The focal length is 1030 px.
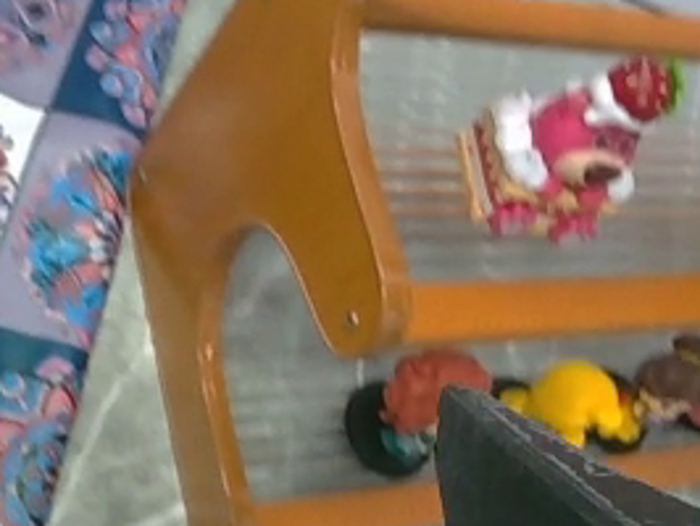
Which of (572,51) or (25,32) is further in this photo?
(25,32)

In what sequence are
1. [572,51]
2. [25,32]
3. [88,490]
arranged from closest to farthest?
[88,490] < [572,51] < [25,32]

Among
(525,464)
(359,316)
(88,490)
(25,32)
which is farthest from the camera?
(25,32)

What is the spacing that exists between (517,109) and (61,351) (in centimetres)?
21.3

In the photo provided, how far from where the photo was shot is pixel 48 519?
1.322ft

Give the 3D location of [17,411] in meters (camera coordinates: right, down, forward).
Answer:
(-0.138, 0.062, 0.412)

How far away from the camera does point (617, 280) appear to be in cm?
38.7

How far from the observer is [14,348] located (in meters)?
0.424

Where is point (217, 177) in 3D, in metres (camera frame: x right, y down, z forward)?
(-0.053, -0.034, 0.405)

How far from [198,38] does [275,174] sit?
0.216 meters

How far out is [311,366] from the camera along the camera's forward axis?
0.497m

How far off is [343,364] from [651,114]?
0.215m

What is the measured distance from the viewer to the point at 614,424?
1.547 ft

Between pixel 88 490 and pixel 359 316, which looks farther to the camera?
pixel 88 490

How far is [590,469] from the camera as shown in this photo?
113 millimetres

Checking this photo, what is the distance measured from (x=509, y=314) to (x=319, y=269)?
6.5 centimetres

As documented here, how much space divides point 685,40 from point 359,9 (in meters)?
0.199

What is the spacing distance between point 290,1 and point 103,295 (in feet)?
0.562

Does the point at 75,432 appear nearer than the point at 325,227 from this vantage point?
No

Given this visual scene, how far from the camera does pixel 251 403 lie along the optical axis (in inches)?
18.53

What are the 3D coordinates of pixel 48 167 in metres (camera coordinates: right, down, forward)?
(-0.141, -0.045, 0.469)

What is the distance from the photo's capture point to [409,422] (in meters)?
0.445

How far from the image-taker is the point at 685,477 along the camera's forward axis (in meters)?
0.557
